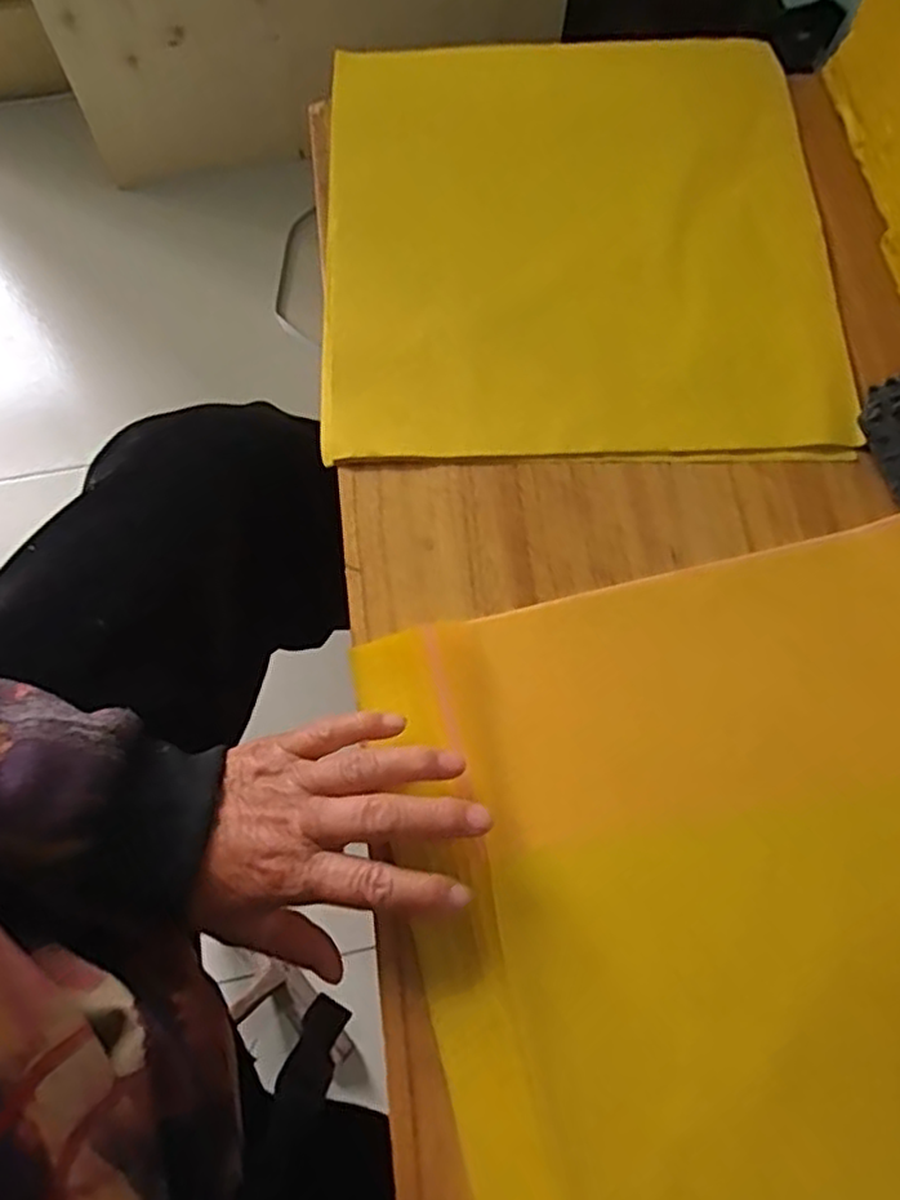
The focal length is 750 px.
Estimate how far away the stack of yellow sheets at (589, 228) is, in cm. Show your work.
Edge pixels: (322, 270), (832, 270)
Physical span ≈ 31.0 cm
Span in pixels = 832 - 322 = 510 px
Depth = focal length · physical span / span in pixels = 750 · 31.0 / 510 = 45.6 cm
